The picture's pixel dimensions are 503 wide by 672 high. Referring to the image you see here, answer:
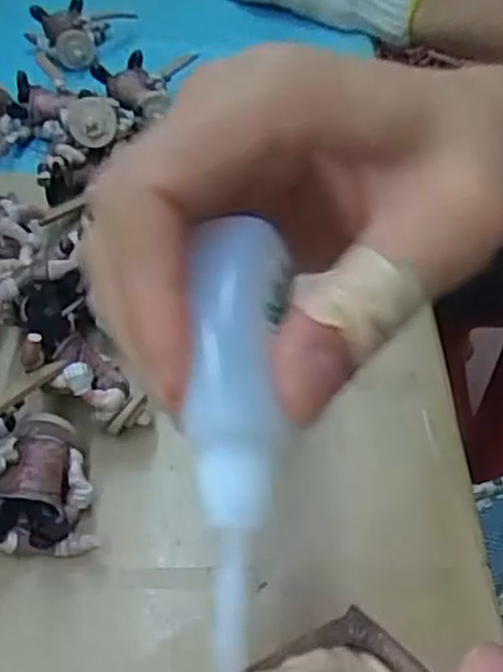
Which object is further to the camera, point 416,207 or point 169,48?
point 169,48

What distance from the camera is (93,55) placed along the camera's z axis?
22.24 inches

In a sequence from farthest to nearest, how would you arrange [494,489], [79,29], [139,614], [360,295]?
[79,29]
[494,489]
[139,614]
[360,295]

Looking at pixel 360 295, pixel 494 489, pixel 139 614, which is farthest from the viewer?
pixel 494 489

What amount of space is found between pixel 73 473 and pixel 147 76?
31.0cm

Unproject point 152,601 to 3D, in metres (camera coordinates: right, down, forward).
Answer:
(-0.037, 0.098, 0.264)

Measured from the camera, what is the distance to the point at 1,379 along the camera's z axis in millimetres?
345

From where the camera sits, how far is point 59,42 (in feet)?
1.818

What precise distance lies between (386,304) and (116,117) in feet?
1.083

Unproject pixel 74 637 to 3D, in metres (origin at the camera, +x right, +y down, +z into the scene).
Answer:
(-0.064, 0.109, 0.256)

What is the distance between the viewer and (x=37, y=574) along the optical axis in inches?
10.82

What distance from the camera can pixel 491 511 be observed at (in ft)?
1.471

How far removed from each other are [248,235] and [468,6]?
496mm

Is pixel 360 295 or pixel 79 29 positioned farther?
pixel 79 29

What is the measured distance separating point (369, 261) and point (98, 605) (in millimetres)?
179

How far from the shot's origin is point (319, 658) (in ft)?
0.534

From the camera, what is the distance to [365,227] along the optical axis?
165 mm

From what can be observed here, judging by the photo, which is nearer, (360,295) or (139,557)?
(360,295)

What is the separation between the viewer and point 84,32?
0.559 m

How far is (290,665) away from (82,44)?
503 millimetres

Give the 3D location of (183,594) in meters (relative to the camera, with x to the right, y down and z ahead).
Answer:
(-0.025, 0.096, 0.265)

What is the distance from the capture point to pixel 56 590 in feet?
0.889

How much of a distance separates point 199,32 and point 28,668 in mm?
533
